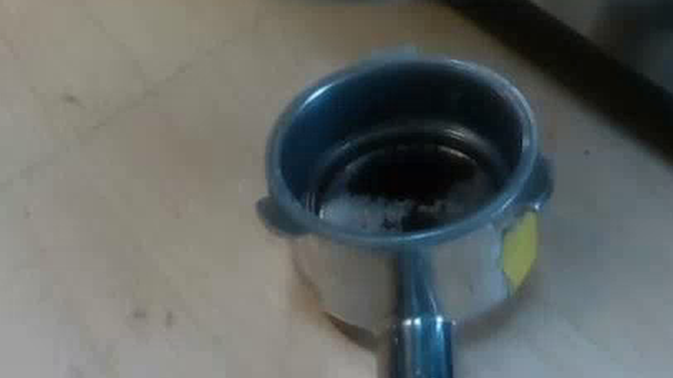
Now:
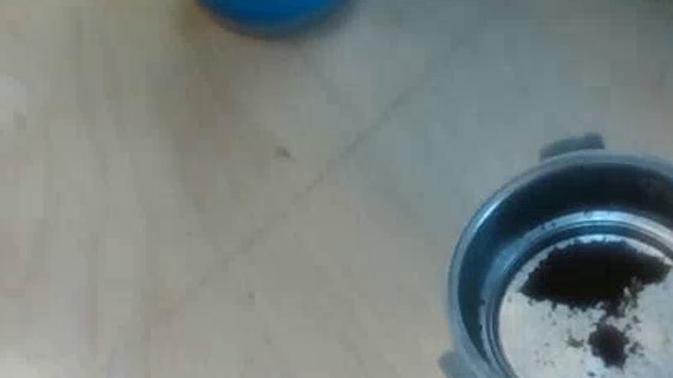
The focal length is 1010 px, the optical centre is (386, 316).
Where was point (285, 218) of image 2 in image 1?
[70, 152]
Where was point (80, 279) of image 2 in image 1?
out of view
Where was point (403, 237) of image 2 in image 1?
[186, 173]
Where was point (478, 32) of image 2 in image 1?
[267, 19]
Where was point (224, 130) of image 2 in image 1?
[15, 78]
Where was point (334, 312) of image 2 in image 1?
[111, 231]
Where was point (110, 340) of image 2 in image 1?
out of view
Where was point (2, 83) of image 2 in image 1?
out of view
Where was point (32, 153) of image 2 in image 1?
out of view
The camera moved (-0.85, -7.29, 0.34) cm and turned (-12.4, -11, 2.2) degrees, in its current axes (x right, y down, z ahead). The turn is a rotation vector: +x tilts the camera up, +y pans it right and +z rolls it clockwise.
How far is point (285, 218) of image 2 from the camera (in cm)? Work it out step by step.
In image 1: (70, 152)
Lens distortion: small
With the camera's turn undone = (70, 152) rotated by (12.4, 11, -2.2) degrees = (251, -64)
Disparity in y = -64 - 218 = -282 px
Pixels from centre = -64 - 316 = -380 px
Depth = (focal length * move down - pixels from centre * move ahead) / disparity = (1010 * (-7.29) - (-380) * 0.34) / (-282) = (-7362.9 - (-129.2)) / (-282) = -7233.7 / (-282) = 25.7 cm
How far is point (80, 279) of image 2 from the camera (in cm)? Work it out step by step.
In image 1: out of view, so can't triangulate
Estimated depth ~ 26.1 cm
